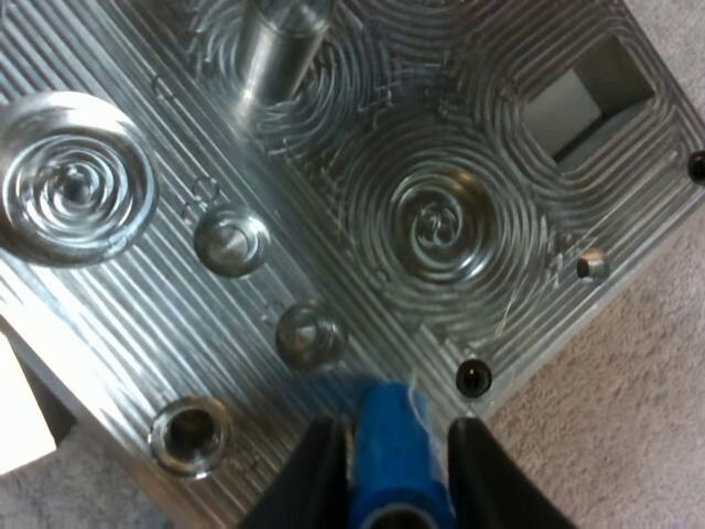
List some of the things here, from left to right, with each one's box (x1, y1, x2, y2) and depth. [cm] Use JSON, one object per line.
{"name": "machined metal plate", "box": [0, 0, 705, 525], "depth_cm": 17.9}
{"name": "white paper", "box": [0, 335, 56, 475], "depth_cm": 17.6}
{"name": "metal cylinder", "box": [236, 0, 334, 104], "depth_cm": 13.2}

